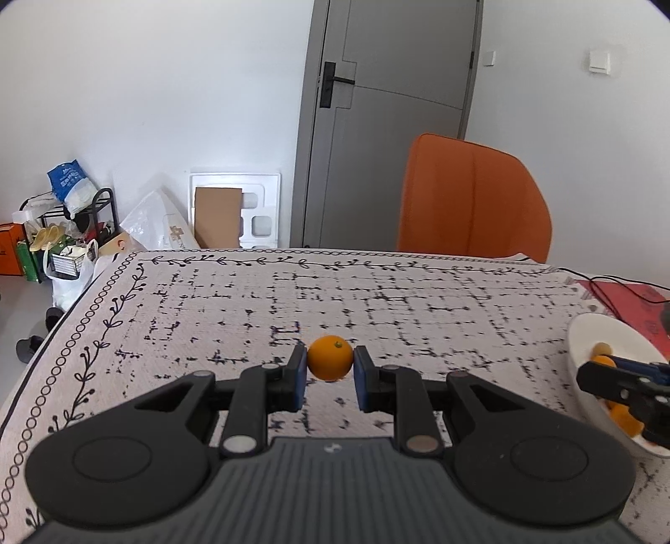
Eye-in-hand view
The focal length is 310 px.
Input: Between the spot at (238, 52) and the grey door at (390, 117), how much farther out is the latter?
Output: 27.4 cm
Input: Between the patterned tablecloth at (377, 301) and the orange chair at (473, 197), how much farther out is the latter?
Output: 37.9 cm
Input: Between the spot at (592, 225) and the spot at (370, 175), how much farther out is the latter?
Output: 77.6 cm
